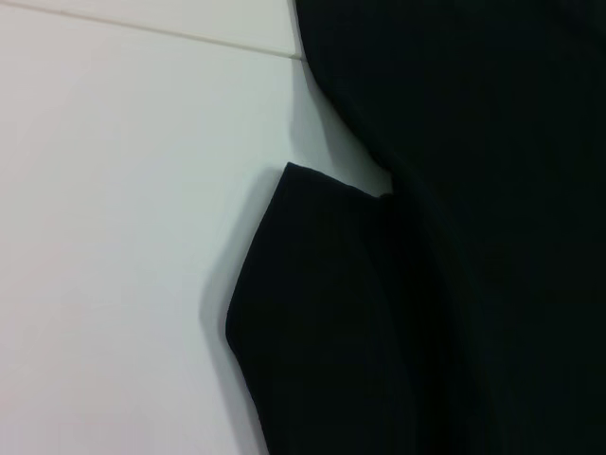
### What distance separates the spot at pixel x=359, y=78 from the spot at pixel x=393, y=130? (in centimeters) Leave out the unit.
4.3

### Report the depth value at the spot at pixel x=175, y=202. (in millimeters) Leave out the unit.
265

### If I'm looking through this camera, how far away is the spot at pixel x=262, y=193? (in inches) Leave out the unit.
11.2

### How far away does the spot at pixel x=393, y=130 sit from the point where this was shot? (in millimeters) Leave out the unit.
335

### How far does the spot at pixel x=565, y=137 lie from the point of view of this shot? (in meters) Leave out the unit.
0.375

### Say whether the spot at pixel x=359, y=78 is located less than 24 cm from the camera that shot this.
no

